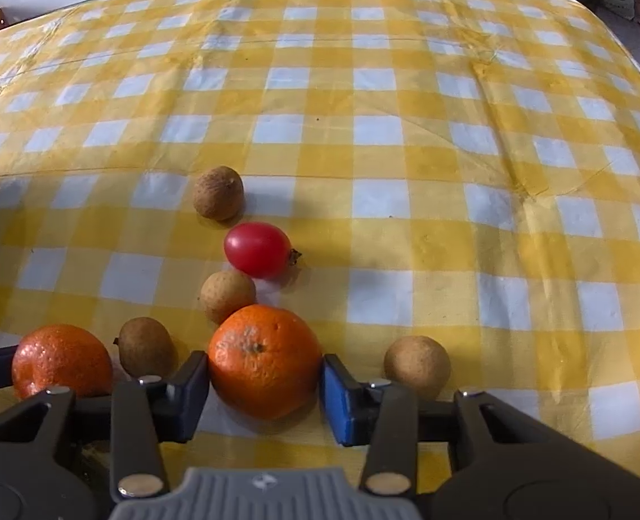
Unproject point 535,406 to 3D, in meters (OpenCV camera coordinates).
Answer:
(0.100, 0.065, 0.166)

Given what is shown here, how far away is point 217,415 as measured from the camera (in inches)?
6.62

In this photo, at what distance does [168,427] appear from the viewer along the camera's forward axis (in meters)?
0.094

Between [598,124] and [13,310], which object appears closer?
[13,310]

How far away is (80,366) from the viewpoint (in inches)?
5.53

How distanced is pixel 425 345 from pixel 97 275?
6.63 inches

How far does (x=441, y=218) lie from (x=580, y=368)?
107 mm

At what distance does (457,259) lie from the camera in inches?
8.02

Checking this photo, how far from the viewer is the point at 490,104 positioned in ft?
0.891

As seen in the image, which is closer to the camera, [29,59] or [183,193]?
[183,193]

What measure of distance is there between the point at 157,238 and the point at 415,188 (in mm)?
143

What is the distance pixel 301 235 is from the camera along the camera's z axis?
8.46 inches

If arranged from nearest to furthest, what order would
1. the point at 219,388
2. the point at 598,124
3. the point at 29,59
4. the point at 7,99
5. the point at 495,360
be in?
1. the point at 219,388
2. the point at 495,360
3. the point at 598,124
4. the point at 7,99
5. the point at 29,59

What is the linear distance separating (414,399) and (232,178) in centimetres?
15.2

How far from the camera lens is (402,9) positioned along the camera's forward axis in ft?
1.137

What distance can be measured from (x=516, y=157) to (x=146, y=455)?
25.9cm

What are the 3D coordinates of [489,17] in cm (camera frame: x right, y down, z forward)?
(17.8, -24.0, 34.8)

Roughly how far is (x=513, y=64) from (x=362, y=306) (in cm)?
26.0

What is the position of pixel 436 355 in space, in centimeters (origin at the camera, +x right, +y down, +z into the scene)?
(4.6, 3.7, 15.9)

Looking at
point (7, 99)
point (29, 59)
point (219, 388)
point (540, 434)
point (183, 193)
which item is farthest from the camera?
point (29, 59)

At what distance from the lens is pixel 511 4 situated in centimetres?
37.0

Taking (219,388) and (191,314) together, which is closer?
(219,388)

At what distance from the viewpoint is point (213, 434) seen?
0.537ft
